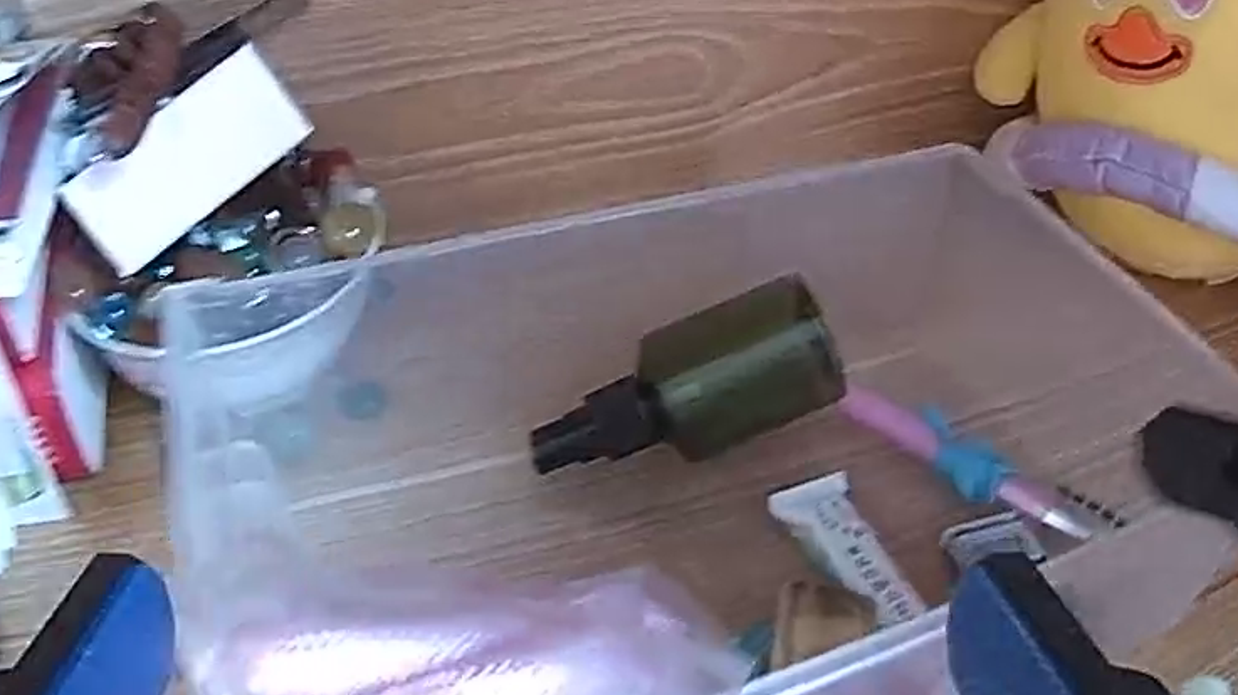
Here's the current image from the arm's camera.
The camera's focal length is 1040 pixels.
- In a top-to-bottom list of what's in the photo, would the yellow bunny-eared plush chick at column 1201, row 12 be placed after the bottle at column 744, row 368?
(a) yes
(b) no
- b
- If someone said the bottle at column 744, row 368 is to the right of the yellow bunny-eared plush chick at column 1201, row 12 in this photo, would they be right?
(a) no
(b) yes
- a
- In a left-right mirrored copy of the photo, which side of the bottle at column 744, row 368 is the yellow bunny-eared plush chick at column 1201, row 12 on, left or right?
(a) left
(b) right
- a
